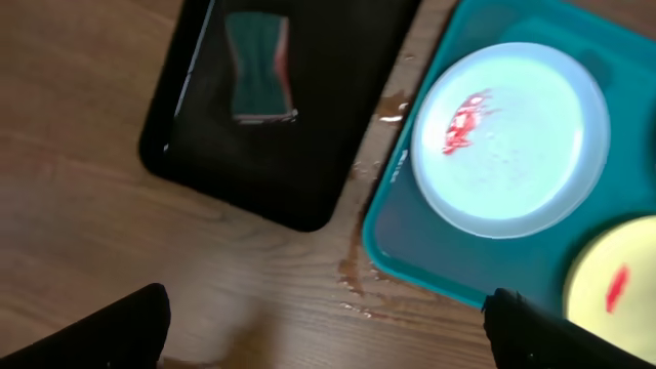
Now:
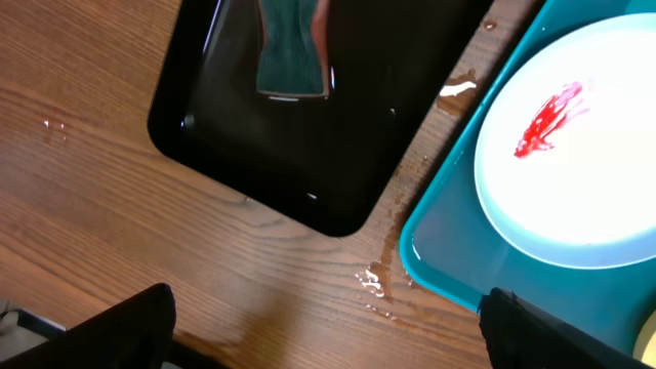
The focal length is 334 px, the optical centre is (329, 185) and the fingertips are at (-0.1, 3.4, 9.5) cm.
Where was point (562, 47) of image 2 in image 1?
[466, 65]
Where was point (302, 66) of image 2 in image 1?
[270, 92]
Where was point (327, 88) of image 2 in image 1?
[290, 110]
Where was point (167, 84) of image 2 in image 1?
[155, 117]
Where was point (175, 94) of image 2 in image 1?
[161, 126]
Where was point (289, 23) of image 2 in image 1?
[256, 61]
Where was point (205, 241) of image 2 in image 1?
[189, 260]
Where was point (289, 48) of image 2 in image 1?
[258, 79]
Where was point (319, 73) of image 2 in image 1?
[283, 98]
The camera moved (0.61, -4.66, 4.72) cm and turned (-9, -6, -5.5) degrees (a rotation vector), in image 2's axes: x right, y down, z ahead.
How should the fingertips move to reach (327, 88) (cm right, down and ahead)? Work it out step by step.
In image 1: (290, 110)
Lens distortion: small
Corrected for the turn = (290, 110) rotated by (9, 6, 5.5) degrees = (334, 51)
Parallax in y = 51 − 88 = -37 px
Pixels from centre = 51 − 185 = -134 px
Depth = (focal length × move down − pixels from centre × move ahead) / parallax = (334 × (-4.66) − (-134) × 4.72) / (-37) = (-1556.44 − (-632.48)) / (-37) = -923.96 / (-37) = 25.0 cm
Right of the camera = (x − centre x) × depth / focal length = (327 − 329) × 25.0 / 334 = -0.1 cm
Down from the camera = (y − centre y) × depth / focal length = (88 − 185) × 25.0 / 334 = -7.3 cm
From the fingertips = (right, down, depth) − fingertips = (-0.1, -7.3, 25.0) − (-0.1, 3.4, 9.5) = (0.0, -10.7, 15.5) cm
Is that point where the fingertips would close? no
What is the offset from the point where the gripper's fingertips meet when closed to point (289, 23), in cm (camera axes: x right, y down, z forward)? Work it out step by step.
In image 1: (256, 61)
Lens distortion: small
Corrected for the turn = (256, 61) rotated by (9, 6, 5.5) degrees = (303, -6)
Parallax in y = -6 − 23 = -29 px
Pixels from centre = -6 − 185 = -191 px
Depth = (focal length × move down − pixels from centre × move ahead) / parallax = (334 × (-4.66) − (-191) × 4.72) / (-29) = (-1556.44 − (-901.52)) / (-29) = -654.92 / (-29) = 22.6 cm
Right of the camera = (x − centre x) × depth / focal length = (289 − 329) × 22.6 / 334 = -2.7 cm
Down from the camera = (y − centre y) × depth / focal length = (23 − 185) × 22.6 / 334 = -11.0 cm
From the fingertips = (right, down, depth) − fingertips = (-2.7, -11.0, 22.6) − (-0.1, 3.4, 9.5) = (-2.6, -14.4, 13.1) cm
Is that point where the fingertips would close? no
